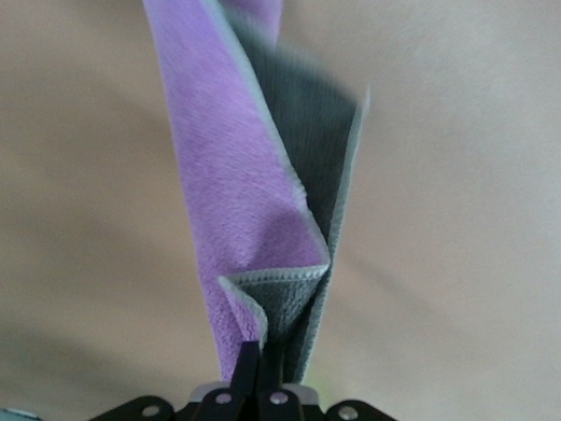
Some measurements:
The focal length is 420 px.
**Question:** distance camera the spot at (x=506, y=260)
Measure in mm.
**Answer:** 523 millimetres

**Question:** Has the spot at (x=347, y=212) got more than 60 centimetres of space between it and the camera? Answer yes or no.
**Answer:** no

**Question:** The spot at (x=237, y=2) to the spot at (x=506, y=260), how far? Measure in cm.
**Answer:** 44 centimetres

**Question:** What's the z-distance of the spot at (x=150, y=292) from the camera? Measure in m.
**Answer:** 0.52 metres

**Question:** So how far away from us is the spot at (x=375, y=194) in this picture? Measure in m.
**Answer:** 0.44 metres

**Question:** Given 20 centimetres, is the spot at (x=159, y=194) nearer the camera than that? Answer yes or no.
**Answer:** no

